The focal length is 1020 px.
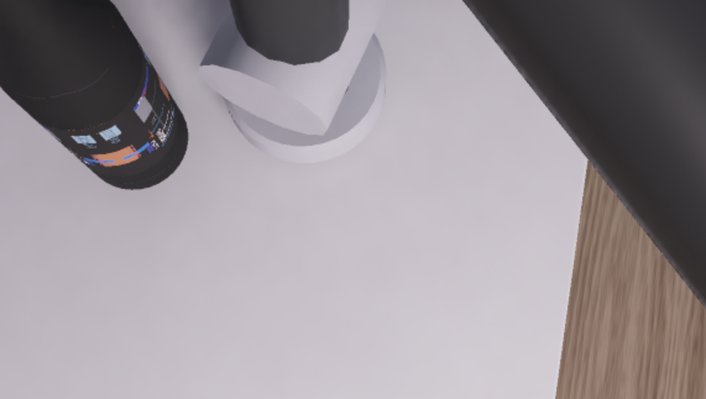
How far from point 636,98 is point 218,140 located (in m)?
0.507

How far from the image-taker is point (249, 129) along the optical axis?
0.709 meters

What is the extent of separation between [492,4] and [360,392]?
46.7cm

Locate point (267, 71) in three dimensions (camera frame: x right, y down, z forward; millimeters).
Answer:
(-50, -75, 599)

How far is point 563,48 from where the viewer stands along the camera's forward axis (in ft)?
0.877

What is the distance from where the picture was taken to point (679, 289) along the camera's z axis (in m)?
1.527

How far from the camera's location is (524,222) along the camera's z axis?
2.376ft

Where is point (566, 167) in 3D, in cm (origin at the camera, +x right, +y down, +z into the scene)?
(15.4, -2.3, 73.2)

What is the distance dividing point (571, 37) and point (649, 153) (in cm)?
3.8

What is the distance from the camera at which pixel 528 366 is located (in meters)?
0.702

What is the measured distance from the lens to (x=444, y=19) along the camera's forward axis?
759 mm

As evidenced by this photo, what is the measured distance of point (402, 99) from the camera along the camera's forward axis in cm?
74.6

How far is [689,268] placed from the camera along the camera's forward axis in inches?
11.56
